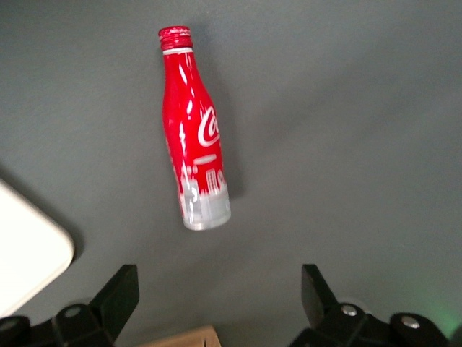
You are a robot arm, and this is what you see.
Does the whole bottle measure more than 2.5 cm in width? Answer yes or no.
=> yes
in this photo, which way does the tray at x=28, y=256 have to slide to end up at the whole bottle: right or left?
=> right
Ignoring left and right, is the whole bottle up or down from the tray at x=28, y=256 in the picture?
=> up
